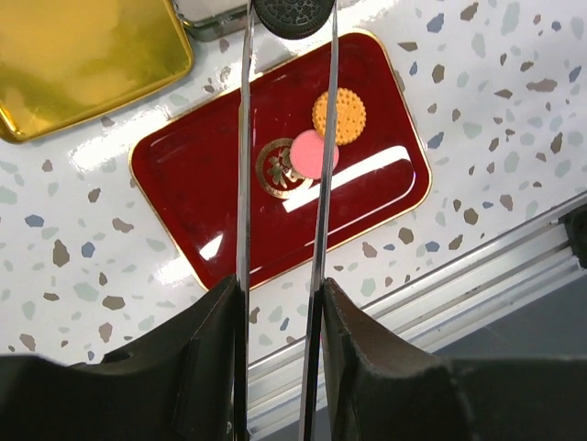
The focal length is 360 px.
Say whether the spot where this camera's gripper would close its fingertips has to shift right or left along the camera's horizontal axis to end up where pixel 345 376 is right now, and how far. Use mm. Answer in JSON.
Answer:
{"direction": "right", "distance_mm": 18}

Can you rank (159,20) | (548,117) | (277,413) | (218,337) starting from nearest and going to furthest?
(218,337)
(159,20)
(548,117)
(277,413)

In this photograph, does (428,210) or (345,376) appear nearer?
(345,376)

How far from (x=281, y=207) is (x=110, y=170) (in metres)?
0.157

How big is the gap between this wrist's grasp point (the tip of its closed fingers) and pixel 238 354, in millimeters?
32

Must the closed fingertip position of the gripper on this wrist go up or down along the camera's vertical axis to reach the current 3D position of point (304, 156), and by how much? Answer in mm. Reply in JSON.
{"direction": "up", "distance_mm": 85}

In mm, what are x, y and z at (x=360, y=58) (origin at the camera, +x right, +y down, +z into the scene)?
(54, -144, 310)

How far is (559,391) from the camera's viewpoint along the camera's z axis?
3.2cm

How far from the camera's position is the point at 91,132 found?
309 mm

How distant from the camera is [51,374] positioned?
37mm

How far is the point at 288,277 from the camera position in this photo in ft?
1.190

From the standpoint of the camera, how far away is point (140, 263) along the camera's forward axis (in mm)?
343

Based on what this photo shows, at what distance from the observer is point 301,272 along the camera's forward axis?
36.3cm

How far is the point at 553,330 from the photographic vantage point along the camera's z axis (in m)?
0.408

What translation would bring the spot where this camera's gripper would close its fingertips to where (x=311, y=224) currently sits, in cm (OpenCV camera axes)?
(2.0, -2.3, 20.1)

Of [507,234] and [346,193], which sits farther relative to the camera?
[507,234]

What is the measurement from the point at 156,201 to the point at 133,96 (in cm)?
9.0

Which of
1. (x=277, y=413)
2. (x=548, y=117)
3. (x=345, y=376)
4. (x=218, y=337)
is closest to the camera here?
(x=345, y=376)

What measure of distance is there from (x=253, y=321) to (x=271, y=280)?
0.051m

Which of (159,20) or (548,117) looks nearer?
(159,20)

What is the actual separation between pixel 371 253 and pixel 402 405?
1.064ft

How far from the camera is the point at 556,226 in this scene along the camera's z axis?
0.379m

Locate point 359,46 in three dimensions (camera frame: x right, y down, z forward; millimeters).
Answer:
(51, -151, 305)

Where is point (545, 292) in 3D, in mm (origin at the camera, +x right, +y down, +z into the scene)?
(275, 77, 396)

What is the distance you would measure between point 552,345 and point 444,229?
20.6cm

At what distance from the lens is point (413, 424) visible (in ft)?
0.146

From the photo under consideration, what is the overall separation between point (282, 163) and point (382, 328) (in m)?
0.256
